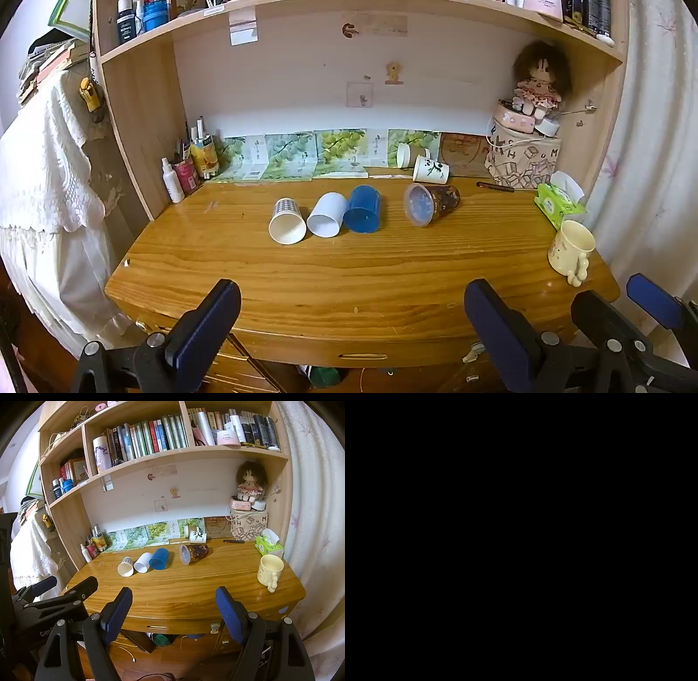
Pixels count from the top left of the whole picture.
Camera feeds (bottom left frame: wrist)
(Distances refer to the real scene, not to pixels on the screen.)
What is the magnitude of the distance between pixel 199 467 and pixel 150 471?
0.860ft

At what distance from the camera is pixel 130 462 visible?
0.347 metres

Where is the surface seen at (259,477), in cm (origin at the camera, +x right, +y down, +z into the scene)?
(40.2, -35.7, 45.8)

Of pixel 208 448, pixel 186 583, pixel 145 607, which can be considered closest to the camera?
pixel 208 448

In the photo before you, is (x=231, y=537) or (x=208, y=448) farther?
(x=231, y=537)

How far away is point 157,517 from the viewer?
0.764 m

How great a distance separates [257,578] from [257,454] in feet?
1.577

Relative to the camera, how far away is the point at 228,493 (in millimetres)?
634

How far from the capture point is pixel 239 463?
522 millimetres

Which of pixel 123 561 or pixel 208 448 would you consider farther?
pixel 123 561

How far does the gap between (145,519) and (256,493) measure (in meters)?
0.632

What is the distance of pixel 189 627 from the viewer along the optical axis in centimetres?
40.0

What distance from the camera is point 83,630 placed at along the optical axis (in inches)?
2.18

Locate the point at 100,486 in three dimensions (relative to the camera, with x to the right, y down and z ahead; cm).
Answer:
(-46.6, -41.9, 66.3)

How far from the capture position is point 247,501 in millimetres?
556

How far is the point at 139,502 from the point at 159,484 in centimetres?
15.7

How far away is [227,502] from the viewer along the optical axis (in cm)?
66.3

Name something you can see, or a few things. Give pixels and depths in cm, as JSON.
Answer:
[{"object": "white plastic cup", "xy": [142, 565], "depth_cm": 55.8}, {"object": "cream mug", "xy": [270, 571], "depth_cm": 33.6}, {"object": "blue cup", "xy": [159, 562], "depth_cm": 55.7}, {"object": "dark patterned cup", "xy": [193, 553], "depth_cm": 53.0}, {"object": "white paper cup", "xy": [125, 567], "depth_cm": 55.9}, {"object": "panda paper cup", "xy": [198, 537], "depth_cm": 65.8}]
